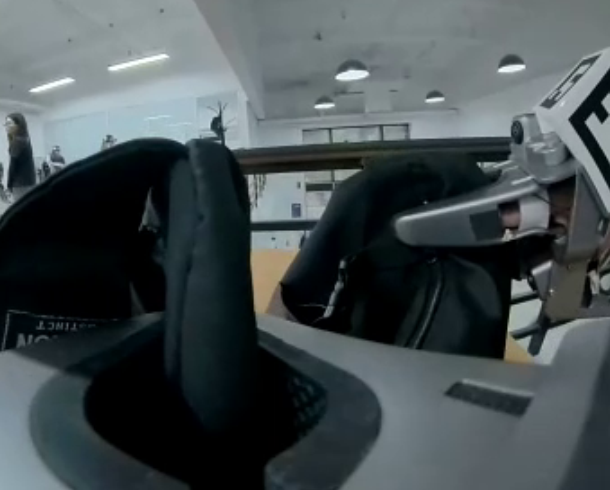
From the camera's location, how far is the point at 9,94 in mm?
2724

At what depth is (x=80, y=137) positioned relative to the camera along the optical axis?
4.17m

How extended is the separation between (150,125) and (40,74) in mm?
2876

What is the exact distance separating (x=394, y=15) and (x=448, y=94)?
355.6cm

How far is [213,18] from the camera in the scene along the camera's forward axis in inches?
62.66

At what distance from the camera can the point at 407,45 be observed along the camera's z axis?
530.0 centimetres

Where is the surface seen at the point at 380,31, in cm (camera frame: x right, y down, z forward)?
(186.9, -414.0, 467.3)

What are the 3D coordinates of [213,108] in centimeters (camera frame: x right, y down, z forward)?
(-177.1, -277.7, 485.8)

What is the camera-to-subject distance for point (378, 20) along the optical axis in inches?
169.21

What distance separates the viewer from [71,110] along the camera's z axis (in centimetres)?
395.1

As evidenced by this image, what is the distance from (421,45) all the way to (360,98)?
1.90 m

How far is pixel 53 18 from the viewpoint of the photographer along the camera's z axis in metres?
1.97

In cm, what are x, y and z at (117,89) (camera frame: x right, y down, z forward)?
(-388.9, -329.7, 419.4)

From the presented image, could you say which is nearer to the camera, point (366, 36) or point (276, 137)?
point (366, 36)

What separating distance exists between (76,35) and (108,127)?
2.10 meters

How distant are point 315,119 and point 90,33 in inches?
215.06

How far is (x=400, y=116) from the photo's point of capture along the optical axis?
22.909 ft

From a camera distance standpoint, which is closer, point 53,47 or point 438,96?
point 53,47

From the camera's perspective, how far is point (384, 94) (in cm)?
632.7

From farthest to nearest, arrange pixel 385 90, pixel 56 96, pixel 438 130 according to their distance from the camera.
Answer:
pixel 438 130 → pixel 385 90 → pixel 56 96

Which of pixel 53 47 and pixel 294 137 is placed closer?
pixel 53 47

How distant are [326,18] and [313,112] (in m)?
2.45

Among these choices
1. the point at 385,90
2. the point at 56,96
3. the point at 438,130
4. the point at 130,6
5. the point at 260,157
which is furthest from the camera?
the point at 438,130
